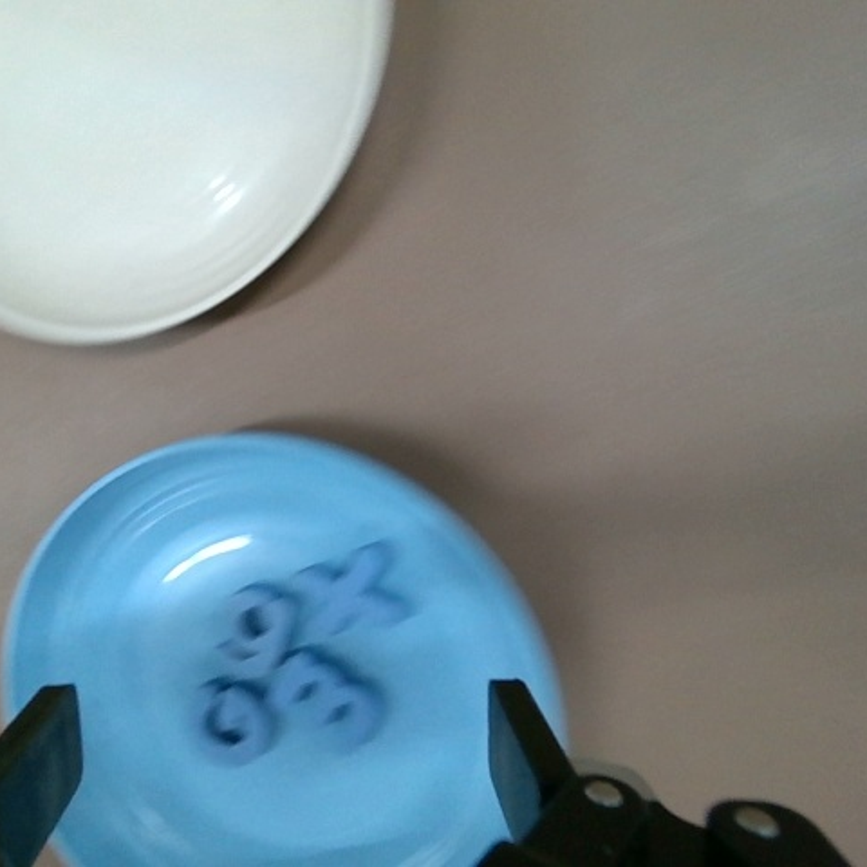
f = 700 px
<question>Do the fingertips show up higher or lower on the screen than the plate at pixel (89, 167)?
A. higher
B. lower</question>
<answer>B. lower</answer>
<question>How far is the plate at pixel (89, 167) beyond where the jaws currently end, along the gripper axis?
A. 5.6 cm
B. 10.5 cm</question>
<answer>B. 10.5 cm</answer>
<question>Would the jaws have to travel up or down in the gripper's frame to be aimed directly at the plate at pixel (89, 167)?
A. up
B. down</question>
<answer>A. up</answer>
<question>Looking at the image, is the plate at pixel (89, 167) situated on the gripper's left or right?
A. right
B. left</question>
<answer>B. left</answer>
